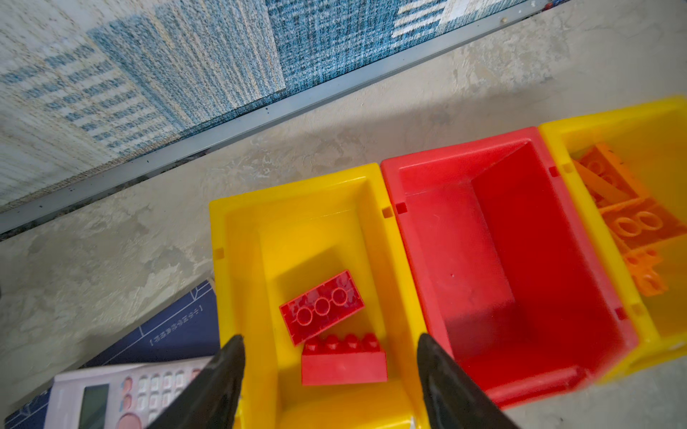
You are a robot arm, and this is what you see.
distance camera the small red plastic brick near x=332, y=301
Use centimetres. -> 20.4 cm.
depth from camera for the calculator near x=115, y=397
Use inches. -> 7.1 in.
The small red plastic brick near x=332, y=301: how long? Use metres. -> 0.064 m.
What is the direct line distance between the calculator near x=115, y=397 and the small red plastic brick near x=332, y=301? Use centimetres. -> 17.4 cm.
